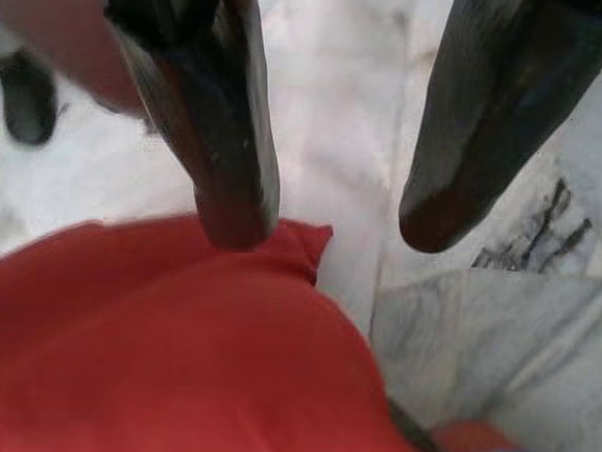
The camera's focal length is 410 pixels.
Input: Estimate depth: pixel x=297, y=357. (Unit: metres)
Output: Roughly 0.192 metres
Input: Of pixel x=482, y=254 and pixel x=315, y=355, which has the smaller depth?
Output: Pixel x=315, y=355
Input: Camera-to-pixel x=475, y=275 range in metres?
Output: Roughly 0.645 metres
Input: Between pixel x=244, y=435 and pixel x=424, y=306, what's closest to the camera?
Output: Pixel x=244, y=435
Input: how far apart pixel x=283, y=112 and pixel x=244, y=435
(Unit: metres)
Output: Roughly 0.545 metres
